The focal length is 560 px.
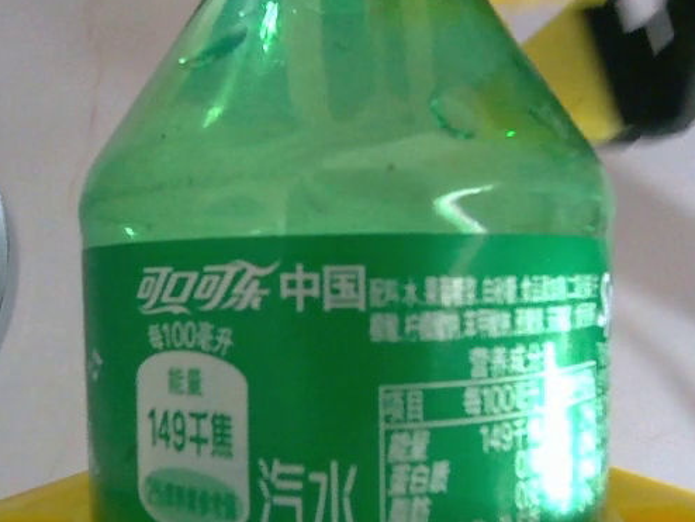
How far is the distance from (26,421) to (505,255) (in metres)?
0.251

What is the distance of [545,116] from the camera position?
2.55 inches

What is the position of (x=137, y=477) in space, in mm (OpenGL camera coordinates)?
(-22, -22, -56)

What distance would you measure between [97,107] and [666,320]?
1.124 ft

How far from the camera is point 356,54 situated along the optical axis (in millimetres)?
62

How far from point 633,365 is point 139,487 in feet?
1.010

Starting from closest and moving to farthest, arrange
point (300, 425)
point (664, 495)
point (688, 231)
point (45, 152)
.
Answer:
point (300, 425), point (664, 495), point (45, 152), point (688, 231)

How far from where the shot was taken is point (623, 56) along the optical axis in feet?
0.674

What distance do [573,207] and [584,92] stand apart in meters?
0.176

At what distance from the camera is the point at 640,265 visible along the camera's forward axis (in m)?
0.331

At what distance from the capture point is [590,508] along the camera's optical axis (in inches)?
2.41

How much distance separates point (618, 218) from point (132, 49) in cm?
30.7

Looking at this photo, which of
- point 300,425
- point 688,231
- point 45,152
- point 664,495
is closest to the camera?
point 300,425

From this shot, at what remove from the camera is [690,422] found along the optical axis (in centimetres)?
29.7

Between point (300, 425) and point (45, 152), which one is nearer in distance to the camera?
point (300, 425)

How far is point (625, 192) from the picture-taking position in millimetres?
349

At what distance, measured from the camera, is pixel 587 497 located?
61 millimetres

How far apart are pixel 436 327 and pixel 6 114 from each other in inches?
12.43

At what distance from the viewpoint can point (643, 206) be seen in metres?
0.348

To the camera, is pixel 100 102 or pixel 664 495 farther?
pixel 100 102

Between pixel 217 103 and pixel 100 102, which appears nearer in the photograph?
pixel 217 103

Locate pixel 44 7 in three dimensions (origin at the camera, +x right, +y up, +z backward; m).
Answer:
(-0.178, 0.148, -0.321)

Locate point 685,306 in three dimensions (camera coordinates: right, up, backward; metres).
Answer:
(0.199, -0.026, -0.325)
